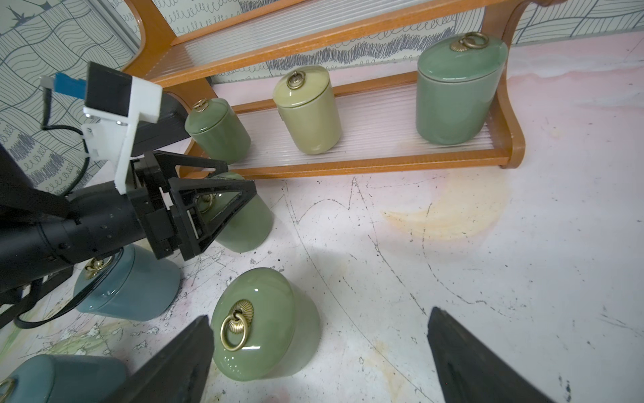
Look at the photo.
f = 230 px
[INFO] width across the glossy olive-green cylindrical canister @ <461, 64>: 79 mm
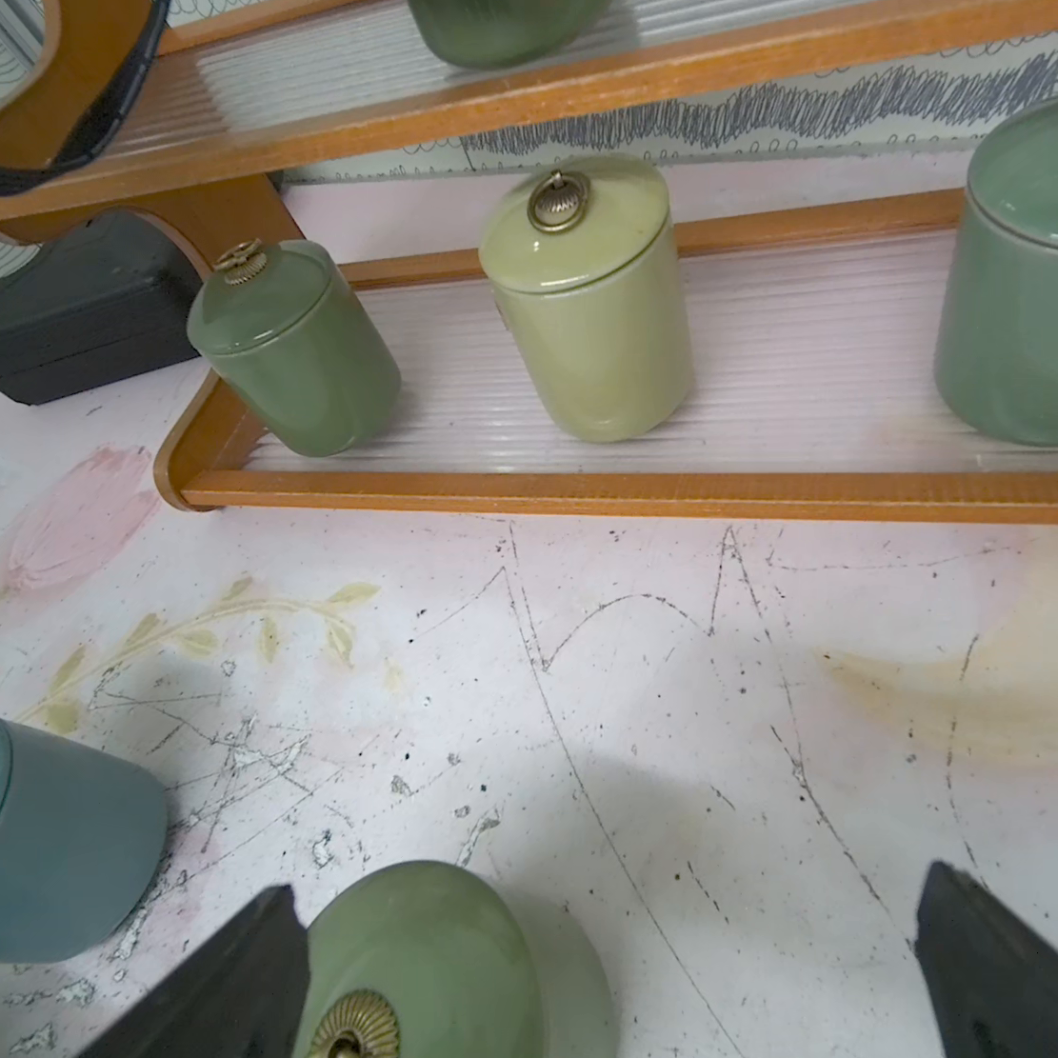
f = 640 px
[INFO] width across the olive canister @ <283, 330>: 70 mm
